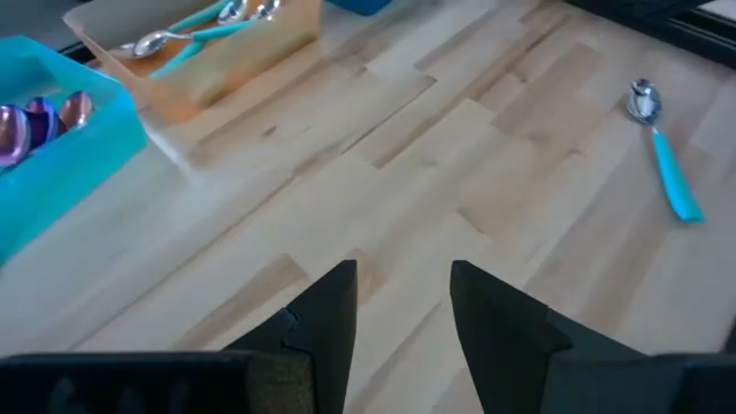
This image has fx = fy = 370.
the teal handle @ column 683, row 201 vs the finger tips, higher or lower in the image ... higher
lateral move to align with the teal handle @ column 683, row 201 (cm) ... 29 to the right
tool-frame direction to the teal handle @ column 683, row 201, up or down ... down
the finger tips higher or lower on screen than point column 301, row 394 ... higher
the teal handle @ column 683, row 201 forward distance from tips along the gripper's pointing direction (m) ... 0.24
